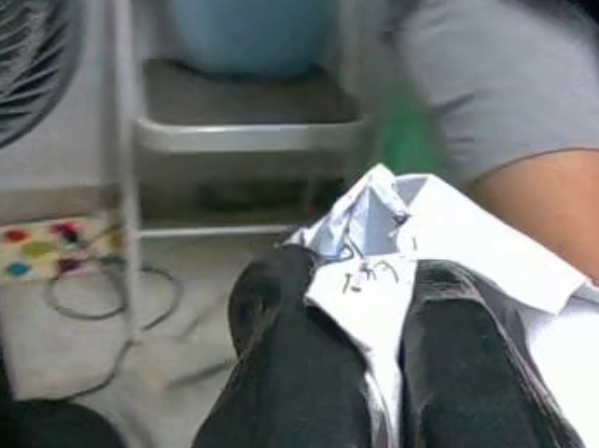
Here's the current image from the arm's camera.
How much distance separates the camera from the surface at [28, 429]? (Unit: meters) 0.99 meters
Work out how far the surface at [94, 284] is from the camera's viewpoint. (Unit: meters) 1.31 meters
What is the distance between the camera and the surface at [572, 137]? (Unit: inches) 23 inches
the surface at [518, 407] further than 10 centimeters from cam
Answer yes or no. no
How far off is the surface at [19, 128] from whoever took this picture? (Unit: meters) 0.61 meters
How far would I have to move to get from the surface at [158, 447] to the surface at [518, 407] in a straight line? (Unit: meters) 1.03 meters
